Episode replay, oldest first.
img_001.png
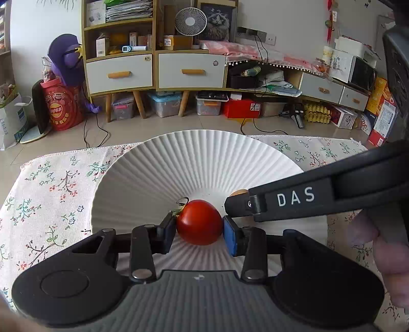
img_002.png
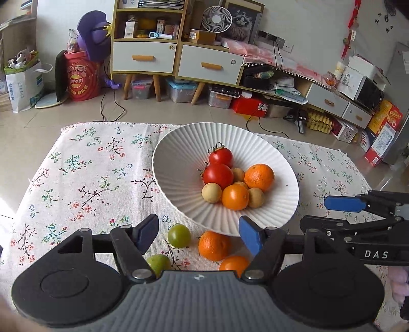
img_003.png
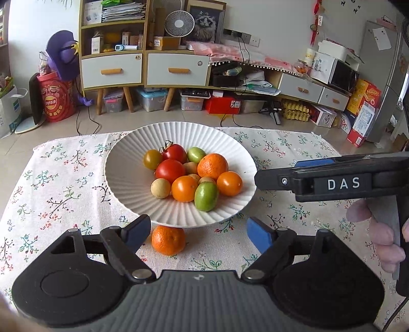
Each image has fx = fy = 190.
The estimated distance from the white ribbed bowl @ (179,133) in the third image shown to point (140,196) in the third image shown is 0.145 metres.
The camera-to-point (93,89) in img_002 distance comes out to 1.011 metres.
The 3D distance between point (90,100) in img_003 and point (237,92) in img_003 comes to 0.918 metres.
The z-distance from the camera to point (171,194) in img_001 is 0.191 metres.
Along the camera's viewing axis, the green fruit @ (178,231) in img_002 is 0.195 metres out.
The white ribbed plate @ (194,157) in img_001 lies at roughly 0.217 metres from the camera.
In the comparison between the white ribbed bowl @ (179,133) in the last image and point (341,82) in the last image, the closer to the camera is the white ribbed bowl @ (179,133) in the last image.
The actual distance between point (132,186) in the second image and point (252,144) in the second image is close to 0.204 metres.
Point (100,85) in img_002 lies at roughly 1.059 metres from the camera.
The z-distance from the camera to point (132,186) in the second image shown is 0.249 metres.
